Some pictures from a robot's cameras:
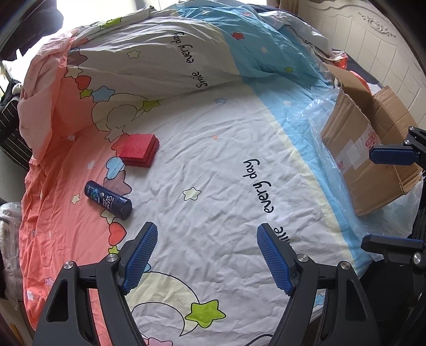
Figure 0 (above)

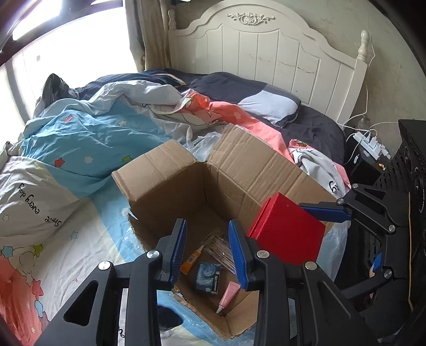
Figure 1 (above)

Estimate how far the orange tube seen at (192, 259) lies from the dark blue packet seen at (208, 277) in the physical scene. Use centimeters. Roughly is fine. 5 centimetres.
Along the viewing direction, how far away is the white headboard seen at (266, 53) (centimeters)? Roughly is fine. 70 centimetres.
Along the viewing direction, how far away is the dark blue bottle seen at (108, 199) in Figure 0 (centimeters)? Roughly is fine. 27 centimetres.
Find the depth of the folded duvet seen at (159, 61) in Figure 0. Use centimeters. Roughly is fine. 32 centimetres.
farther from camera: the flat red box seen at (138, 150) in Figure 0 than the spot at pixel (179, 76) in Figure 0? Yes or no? No.
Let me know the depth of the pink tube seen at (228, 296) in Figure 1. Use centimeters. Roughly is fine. 26 centimetres.
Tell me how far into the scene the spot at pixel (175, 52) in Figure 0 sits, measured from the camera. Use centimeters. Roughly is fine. 31 centimetres.
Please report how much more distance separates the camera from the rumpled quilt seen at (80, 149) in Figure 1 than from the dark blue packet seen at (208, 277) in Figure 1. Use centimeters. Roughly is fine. 7 centimetres.
